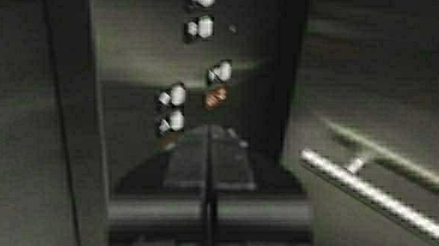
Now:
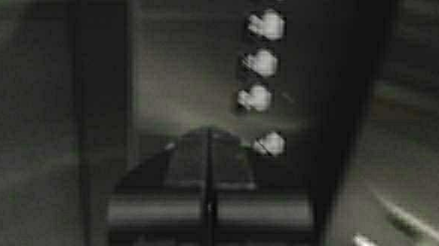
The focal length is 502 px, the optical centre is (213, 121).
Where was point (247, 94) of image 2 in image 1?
[196, 25]
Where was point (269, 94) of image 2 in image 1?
[215, 24]
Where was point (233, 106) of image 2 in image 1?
[182, 34]
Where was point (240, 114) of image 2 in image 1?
[190, 42]
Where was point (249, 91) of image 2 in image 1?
[195, 21]
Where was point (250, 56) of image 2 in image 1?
out of view
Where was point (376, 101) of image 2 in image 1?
[313, 28]
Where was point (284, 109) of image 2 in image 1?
[231, 39]
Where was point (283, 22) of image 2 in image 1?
out of view
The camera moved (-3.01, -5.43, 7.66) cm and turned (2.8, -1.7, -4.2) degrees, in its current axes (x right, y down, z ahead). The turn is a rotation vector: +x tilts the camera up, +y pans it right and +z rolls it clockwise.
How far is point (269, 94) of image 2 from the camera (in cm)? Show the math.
Match in image 1: (215, 24)
Lens distortion: small
Without the rotation = (215, 24) rotated by (-2.8, 1.7, 4.2) degrees = (236, 50)
Shift in y = 50 - 94 = -44 px
Pixels from centre = 50 - 121 = -71 px
Depth = (focal length × move down - pixels from centre × move ahead) / shift = (502 × (-5.43) - (-71) × 7.66) / (-44) = (-2725.86 - (-543.86)) / (-44) = -2182 / (-44) = 49.6 cm
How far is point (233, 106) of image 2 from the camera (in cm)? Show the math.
Match in image 1: (182, 34)
Lens distortion: small
Without the rotation = (182, 34) rotated by (-2.8, 1.7, 4.2) degrees = (203, 58)
Shift in y = 58 - 106 = -48 px
Pixels from centre = 58 - 121 = -63 px
Depth = (focal length × move down - pixels from centre × move ahead) / shift = (502 × (-5.43) - (-63) × 7.66) / (-48) = (-2725.86 - (-482.58)) / (-48) = -2243.28 / (-48) = 46.7 cm
